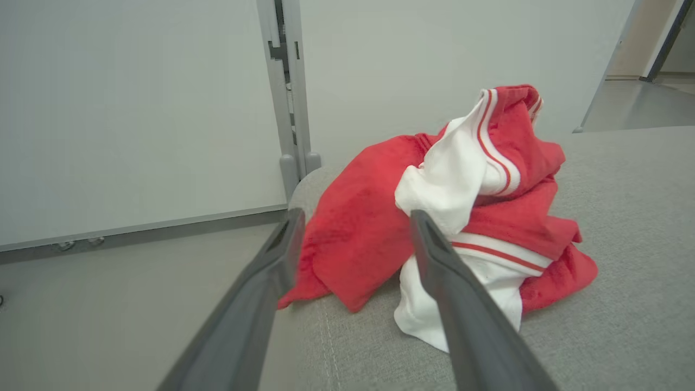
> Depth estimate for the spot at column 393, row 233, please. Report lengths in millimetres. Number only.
203
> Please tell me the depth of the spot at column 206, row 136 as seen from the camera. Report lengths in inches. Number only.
25.3
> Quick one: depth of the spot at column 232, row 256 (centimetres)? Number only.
73.0
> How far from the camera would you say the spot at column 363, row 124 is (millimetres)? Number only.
722
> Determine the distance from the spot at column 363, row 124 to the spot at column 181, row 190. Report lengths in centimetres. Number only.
51.7
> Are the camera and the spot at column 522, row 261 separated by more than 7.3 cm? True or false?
true
